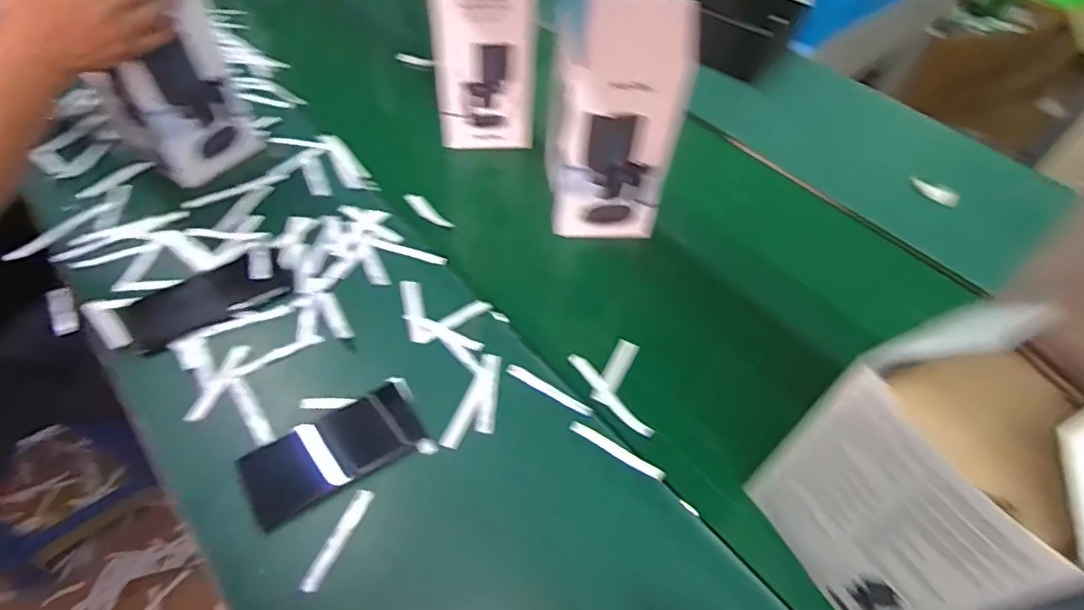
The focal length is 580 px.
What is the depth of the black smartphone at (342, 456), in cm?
54.1
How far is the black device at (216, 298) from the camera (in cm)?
64.6
